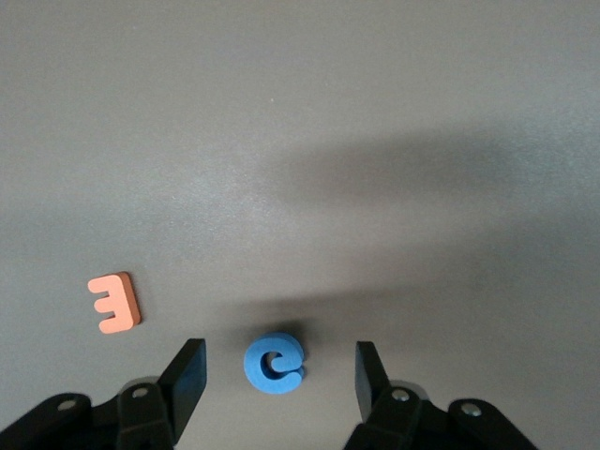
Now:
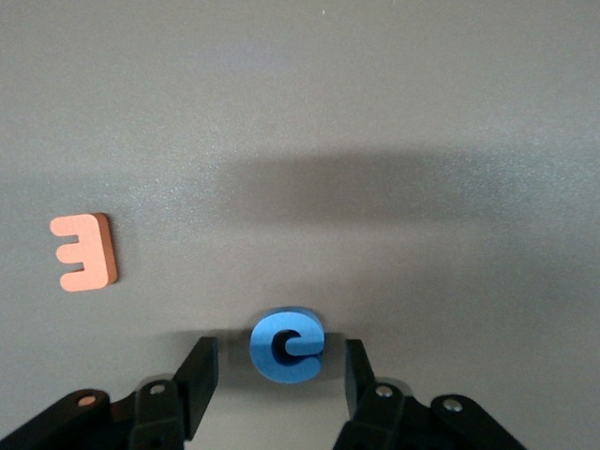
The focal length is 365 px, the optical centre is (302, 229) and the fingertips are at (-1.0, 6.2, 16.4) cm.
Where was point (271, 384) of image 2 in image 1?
[266, 395]
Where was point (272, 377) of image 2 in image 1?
[263, 389]
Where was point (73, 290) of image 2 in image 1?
[109, 332]
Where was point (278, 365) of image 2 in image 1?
[267, 379]
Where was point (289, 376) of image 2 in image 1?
[277, 388]
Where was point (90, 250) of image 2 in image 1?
[118, 301]
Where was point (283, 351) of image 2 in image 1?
[270, 368]
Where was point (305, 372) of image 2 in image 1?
[289, 384]
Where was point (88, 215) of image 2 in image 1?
[114, 275]
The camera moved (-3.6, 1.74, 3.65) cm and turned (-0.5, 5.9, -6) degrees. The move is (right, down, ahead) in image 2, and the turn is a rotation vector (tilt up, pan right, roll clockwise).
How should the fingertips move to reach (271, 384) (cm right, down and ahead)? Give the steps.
Same point in image 1: (266, 395)
Lens distortion: small
Corrected for the turn = (266, 395) rotated by (0.5, -5.9, 6) degrees = (210, 387)
Parallax in x = 210 - 271 = -61 px
Pixels from centre = 210 - 302 = -92 px
Depth = (focal length * move right - pixels from centre * move ahead) / parallax = (365 * (-3.6) - (-92) * 3.65) / (-61) = (-1314 - (-335.8)) / (-61) = -978.2 / (-61) = 16.0 cm
Right of the camera = (x - centre x) * depth / focal length = (271 - 302) * 16.0 / 365 = -1.4 cm
Down from the camera = (y - centre y) * depth / focal length = (384 - 229) * 16.0 / 365 = 6.8 cm
Offset = (right, down, depth) - fingertips = (-1.4, 6.8, 16.0) - (-1.0, 6.2, 16.4) = (-0.4, 0.6, -0.4) cm
Would closing now pinch that exact spot? yes
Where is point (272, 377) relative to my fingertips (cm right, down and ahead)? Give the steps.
Same point in image 1: (263, 389)
Lens distortion: small
Corrected for the turn = (263, 389) rotated by (0.5, -5.9, 6) degrees = (208, 381)
Parallax in x = 208 - 272 = -64 px
Pixels from centre = 208 - 302 = -94 px
Depth = (focal length * move right - pixels from centre * move ahead) / parallax = (365 * (-3.6) - (-94) * 3.65) / (-64) = (-1314 - (-343.1)) / (-64) = -970.9 / (-64) = 15.2 cm
Right of the camera = (x - centre x) * depth / focal length = (272 - 302) * 15.2 / 365 = -1.2 cm
Down from the camera = (y - centre y) * depth / focal length = (377 - 229) * 15.2 / 365 = 6.2 cm
Offset = (right, down, depth) - fingertips = (-1.2, 6.2, 15.2) - (-1.0, 6.2, 16.4) = (-0.2, 0.0, -1.2) cm
Would closing now pinch that exact spot? yes
